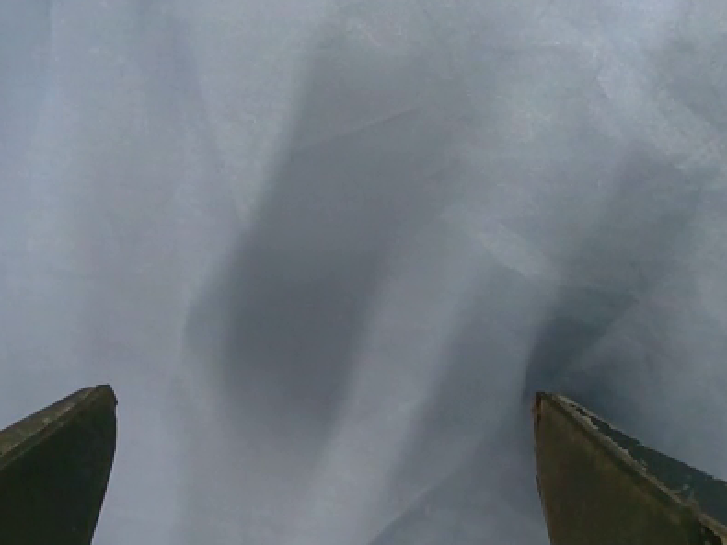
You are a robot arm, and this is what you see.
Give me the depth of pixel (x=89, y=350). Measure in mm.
~186 mm
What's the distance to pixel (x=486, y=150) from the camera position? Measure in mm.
~146 mm
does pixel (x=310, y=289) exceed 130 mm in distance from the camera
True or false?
true
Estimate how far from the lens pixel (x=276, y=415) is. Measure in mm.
~176 mm
